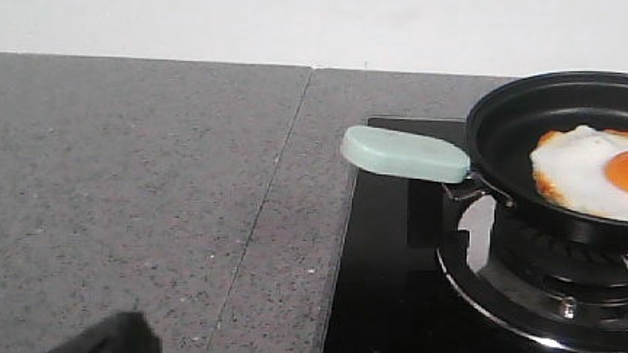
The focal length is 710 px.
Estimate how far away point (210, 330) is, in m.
0.387
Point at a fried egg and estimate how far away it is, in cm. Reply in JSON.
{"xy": [612, 175], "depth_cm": 38.4}
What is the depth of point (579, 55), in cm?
65.5
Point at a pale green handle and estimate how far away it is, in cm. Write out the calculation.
Pixel: (380, 150)
Opposite edges: (341, 144), (469, 166)
Apparent size = sqrt((469 - 341)^2 + (166 - 144)^2) = 130 px
Real size: about 6.2 cm
Distance from the camera = focal length * real size / apparent size = 710 * 6.2 / 130 = 33.9 cm
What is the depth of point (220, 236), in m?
0.456
